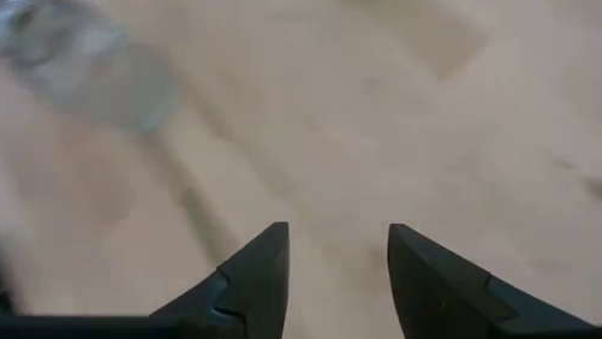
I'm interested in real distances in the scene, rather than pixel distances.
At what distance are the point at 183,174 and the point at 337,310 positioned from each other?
16.0 cm

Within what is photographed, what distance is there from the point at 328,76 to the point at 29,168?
29.1 centimetres

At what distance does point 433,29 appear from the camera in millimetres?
288

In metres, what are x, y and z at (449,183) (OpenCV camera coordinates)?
(0.101, 0.009, 0.261)

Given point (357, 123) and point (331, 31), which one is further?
point (331, 31)

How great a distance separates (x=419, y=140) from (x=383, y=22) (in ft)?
0.326

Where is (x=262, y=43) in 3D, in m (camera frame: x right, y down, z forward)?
(-0.032, -0.105, 0.324)

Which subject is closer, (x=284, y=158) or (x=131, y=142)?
(x=284, y=158)

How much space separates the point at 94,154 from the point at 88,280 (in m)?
0.109

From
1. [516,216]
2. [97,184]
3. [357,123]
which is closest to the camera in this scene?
[516,216]

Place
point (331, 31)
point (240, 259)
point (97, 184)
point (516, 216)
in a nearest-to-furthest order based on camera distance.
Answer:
point (240, 259)
point (516, 216)
point (331, 31)
point (97, 184)

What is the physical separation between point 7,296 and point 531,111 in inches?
17.15

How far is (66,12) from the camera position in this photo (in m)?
0.252

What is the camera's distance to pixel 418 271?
83 millimetres

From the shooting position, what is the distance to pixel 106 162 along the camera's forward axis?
33.9cm

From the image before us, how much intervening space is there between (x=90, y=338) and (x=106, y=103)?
26.7 centimetres

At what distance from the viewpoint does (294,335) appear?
26.6 cm

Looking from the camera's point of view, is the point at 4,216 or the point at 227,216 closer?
the point at 227,216

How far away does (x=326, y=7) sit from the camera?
1.037 feet

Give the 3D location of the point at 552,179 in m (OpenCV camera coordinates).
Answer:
(0.161, 0.007, 0.245)

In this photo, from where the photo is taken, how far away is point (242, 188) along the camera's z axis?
30.0 cm

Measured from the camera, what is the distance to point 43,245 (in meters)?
0.337

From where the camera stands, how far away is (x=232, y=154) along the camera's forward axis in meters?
0.309
